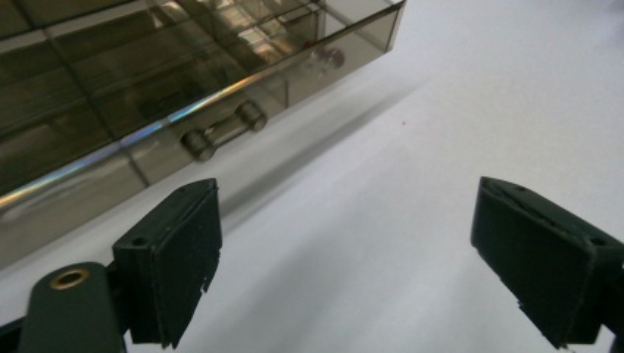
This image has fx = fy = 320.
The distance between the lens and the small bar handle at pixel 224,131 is 128mm.
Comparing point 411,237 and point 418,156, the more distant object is point 418,156.
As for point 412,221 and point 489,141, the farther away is point 489,141.
